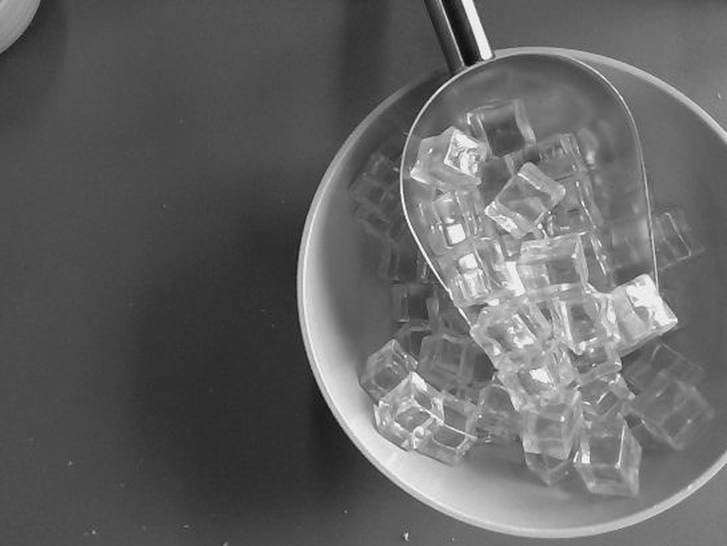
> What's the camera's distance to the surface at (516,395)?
0.264 m.
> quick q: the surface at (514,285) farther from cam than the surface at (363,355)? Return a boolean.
False
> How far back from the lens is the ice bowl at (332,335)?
0.281 m.
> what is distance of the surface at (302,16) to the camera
0.366 m.
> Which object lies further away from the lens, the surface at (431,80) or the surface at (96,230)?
The surface at (96,230).
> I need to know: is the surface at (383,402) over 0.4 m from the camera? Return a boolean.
False
